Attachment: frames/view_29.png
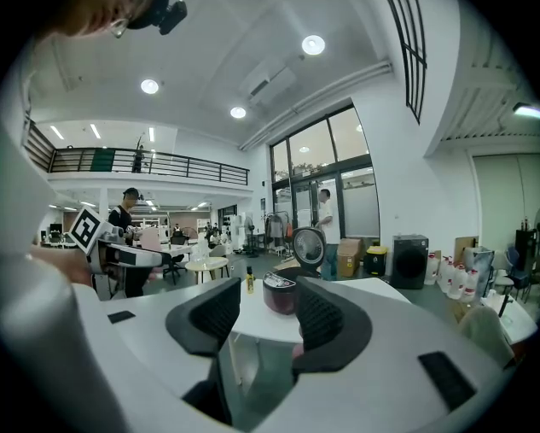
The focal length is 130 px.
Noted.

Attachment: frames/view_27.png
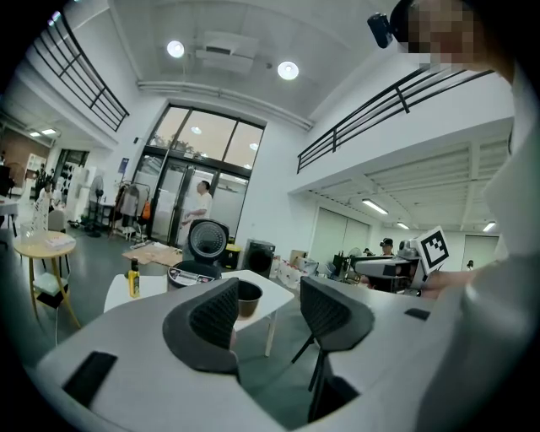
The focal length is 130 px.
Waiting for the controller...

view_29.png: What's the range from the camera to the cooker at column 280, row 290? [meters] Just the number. 0.6
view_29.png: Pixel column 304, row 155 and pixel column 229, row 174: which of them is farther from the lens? pixel column 229, row 174
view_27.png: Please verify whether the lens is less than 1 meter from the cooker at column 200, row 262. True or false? True.
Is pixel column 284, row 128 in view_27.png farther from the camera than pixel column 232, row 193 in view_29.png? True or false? False.
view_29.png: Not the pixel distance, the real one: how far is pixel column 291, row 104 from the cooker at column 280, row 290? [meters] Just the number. 5.0
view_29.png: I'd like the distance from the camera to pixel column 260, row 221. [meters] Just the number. 5.0
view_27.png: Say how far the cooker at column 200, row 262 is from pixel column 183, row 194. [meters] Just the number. 3.2
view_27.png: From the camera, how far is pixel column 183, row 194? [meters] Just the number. 3.1
